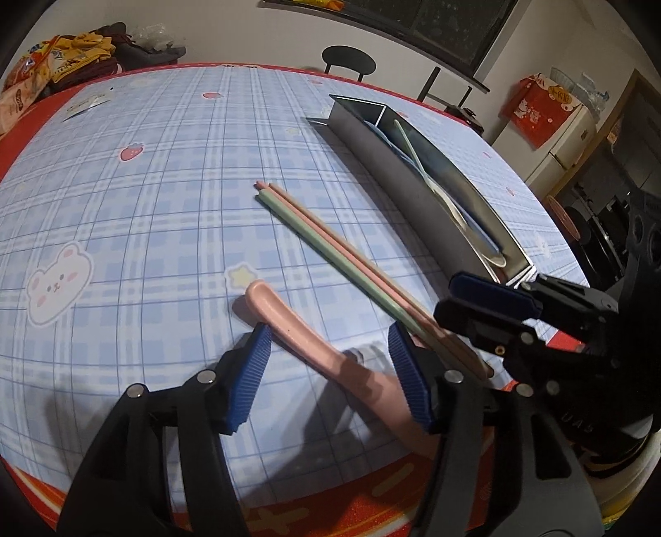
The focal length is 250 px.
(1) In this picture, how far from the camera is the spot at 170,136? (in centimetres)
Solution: 19.3
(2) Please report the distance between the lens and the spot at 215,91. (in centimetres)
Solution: 27.5
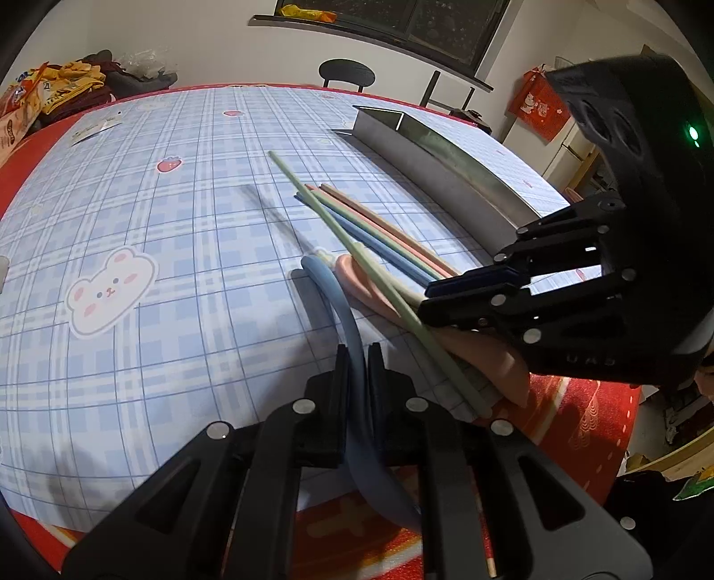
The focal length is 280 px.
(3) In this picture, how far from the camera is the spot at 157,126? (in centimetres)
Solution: 23.3
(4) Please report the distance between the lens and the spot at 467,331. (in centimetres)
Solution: 14.2
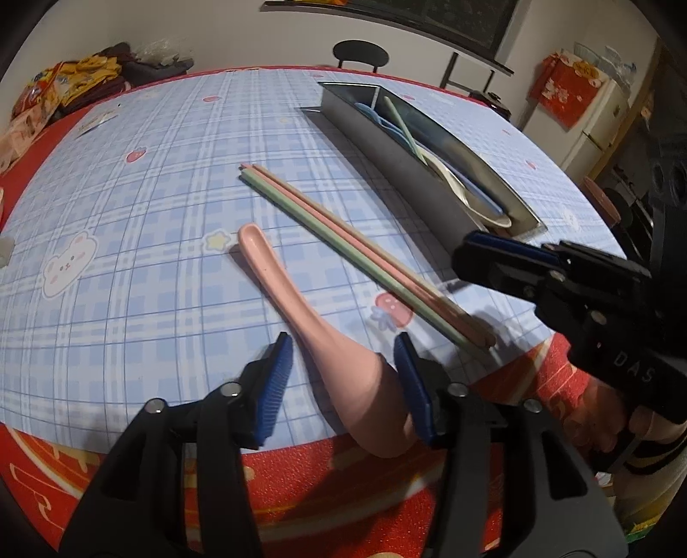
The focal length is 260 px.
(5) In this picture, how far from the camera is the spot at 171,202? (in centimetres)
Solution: 16.6
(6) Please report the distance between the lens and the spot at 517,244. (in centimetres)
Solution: 11.1
